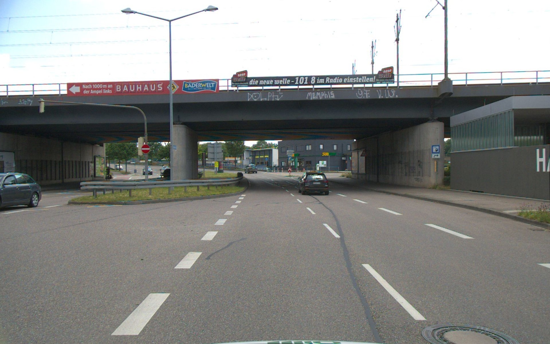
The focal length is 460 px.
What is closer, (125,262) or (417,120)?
(125,262)

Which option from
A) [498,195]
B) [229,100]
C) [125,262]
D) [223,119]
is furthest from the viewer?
[223,119]

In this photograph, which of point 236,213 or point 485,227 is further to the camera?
point 236,213

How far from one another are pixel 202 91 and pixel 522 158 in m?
22.2

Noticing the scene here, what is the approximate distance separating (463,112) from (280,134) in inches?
824

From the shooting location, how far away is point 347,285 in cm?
635

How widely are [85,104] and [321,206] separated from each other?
76.6 feet

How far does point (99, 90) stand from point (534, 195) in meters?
30.3

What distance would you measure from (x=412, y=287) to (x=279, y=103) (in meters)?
31.2

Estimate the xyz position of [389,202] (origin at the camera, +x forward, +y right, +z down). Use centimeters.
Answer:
(2346, 560, 162)

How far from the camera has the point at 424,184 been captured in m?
35.5

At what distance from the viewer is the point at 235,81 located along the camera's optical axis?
1362 inches

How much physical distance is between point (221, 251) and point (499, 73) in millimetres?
30557

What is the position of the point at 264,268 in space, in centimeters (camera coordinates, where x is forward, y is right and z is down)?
(742, -24, 152)

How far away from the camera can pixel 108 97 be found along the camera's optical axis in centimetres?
3571

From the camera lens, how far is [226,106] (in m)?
37.0

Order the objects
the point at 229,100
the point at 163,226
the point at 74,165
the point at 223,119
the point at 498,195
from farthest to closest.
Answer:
1. the point at 74,165
2. the point at 223,119
3. the point at 229,100
4. the point at 498,195
5. the point at 163,226

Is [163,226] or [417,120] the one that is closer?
[163,226]

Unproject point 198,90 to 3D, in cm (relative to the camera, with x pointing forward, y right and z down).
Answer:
(3511, -611, -573)

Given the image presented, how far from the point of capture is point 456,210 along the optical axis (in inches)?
766

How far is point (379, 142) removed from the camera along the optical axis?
48.0 m

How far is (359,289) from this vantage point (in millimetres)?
6111

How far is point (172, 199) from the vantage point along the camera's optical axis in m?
22.4
